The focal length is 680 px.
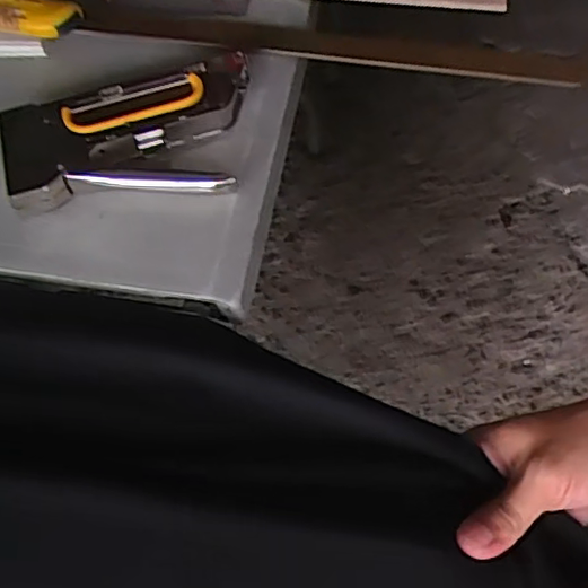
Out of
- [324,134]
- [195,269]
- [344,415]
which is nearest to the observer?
[344,415]

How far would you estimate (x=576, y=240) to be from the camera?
4.252 feet

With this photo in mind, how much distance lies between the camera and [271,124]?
0.484m

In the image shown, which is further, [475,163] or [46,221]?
[475,163]

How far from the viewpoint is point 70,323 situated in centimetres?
40.8

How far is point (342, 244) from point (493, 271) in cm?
28.1

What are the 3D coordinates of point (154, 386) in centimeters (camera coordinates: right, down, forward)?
(-7.8, 5.1, 37.9)

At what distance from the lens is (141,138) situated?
455mm

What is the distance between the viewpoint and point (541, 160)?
139.4cm

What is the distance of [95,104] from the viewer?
1.557 ft

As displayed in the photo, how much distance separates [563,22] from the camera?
1556mm

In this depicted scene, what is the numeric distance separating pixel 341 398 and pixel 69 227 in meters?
0.212

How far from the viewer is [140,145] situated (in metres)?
0.457

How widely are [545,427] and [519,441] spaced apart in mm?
16

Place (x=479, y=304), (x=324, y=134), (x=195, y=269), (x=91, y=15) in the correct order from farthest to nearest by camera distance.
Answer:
(x=324, y=134), (x=479, y=304), (x=91, y=15), (x=195, y=269)

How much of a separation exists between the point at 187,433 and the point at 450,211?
1051mm

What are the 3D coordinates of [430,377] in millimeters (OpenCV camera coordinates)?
(229, 140, 1147)

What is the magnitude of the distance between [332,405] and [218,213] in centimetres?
15.3

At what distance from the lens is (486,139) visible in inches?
56.84

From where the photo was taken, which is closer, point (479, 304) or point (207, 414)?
point (207, 414)

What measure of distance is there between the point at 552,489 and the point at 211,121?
30.8 centimetres

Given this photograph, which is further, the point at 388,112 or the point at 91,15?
the point at 388,112

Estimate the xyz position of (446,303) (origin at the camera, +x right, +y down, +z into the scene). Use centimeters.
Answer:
(27.2, 1.6, 122.4)
